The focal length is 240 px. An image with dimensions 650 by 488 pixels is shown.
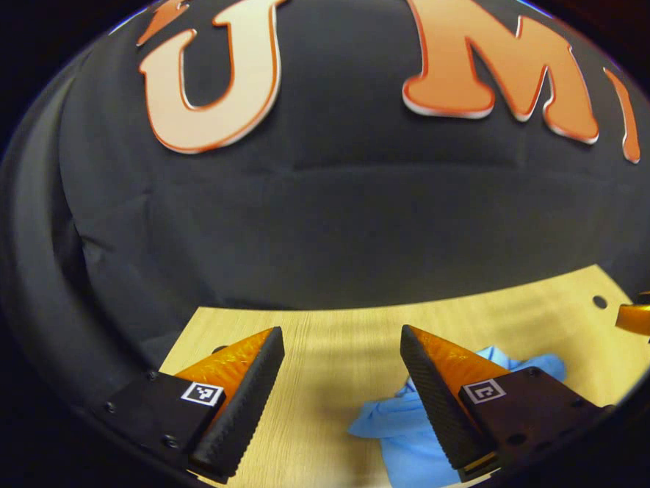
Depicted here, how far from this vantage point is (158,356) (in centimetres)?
44.6

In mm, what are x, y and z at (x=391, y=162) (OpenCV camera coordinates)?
(87, -125, 288)

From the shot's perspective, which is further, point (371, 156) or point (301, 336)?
point (301, 336)

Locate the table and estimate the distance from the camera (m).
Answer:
(341, 339), 0.409 m

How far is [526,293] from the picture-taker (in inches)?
14.12

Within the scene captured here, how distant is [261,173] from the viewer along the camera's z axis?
0.316 meters

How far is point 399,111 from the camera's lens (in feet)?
0.816

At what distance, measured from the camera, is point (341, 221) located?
1.125ft

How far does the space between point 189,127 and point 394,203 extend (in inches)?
13.49

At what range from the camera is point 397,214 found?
0.328 meters

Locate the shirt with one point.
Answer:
(407, 435)

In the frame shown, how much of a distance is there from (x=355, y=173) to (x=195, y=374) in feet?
0.993

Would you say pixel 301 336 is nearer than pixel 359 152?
No

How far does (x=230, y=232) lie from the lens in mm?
374

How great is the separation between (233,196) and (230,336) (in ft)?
1.076

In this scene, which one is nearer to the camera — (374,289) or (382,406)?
(382,406)

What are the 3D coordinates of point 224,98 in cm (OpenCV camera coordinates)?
(-14.7, -23.2, 25.1)

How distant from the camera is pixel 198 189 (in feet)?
1.114

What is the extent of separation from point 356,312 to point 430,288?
6.26 inches
